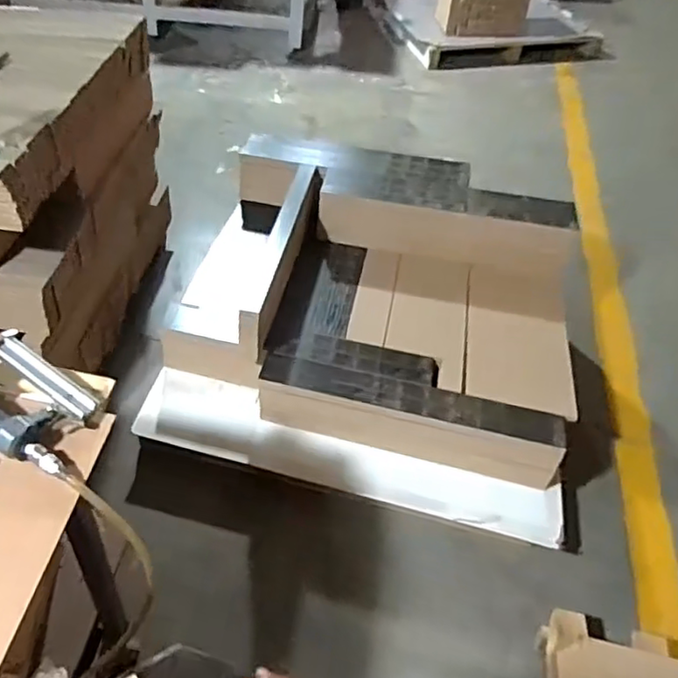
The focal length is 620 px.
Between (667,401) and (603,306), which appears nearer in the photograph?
(667,401)

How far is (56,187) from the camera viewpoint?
4.784 feet

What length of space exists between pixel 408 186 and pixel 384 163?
17.7cm

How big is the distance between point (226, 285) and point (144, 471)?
0.647m

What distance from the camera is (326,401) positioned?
65.72 inches

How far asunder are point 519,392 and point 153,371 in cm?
104.7

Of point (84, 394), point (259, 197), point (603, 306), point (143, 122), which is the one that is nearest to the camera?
point (84, 394)

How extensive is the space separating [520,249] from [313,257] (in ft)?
2.049

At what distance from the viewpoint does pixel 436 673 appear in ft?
4.799

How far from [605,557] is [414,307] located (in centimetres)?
82.0

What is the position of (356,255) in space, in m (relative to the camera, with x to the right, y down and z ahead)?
(0.047, -0.276, 2.058)

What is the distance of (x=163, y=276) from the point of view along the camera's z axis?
2.322 m

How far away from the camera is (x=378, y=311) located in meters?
1.893

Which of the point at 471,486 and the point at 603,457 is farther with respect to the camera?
the point at 603,457

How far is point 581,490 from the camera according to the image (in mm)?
1837

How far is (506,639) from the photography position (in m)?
1.517

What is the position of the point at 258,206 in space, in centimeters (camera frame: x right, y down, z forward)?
(-29.7, -48.0, 222.1)

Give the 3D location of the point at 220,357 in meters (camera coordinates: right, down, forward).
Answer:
(-0.377, 0.057, 1.925)

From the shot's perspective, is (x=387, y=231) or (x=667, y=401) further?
(x=667, y=401)

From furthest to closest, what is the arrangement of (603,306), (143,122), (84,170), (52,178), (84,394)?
(603,306) > (143,122) > (84,170) > (52,178) > (84,394)

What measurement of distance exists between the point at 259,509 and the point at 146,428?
1.288ft

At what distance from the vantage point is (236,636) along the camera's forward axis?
57.47 inches

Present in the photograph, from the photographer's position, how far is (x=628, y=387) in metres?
2.197
